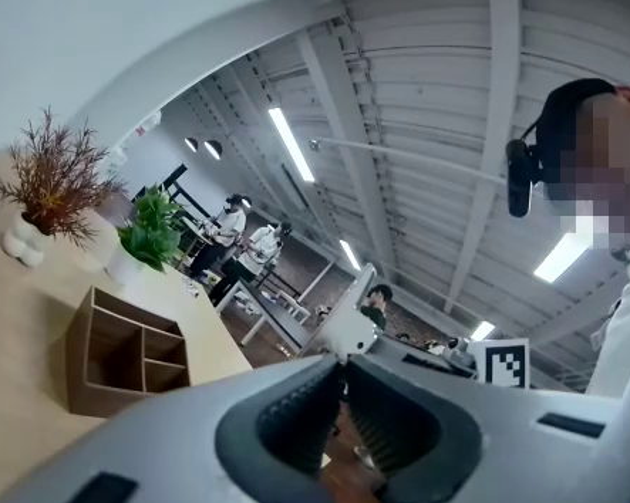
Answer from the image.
i need the depth for the spot at (349, 206)
[feet]
13.0 feet
Report the point-to-point distance between the spot at (243, 138) and the spot at (519, 286). [feet]
19.1 feet
Compute the depth of the spot at (243, 138) in camera coordinates. [feet]
14.6 feet
Tell me how far into the scene the spot at (332, 169) sits, measured from the camera. [feet]
11.2 feet
Is it the spot at (236, 78) or the spot at (519, 286) that's farther from the camera?
The spot at (236, 78)
Taking depth into account, what's the distance between the spot at (303, 174) and the spot at (249, 66)? [feet]
6.5 feet
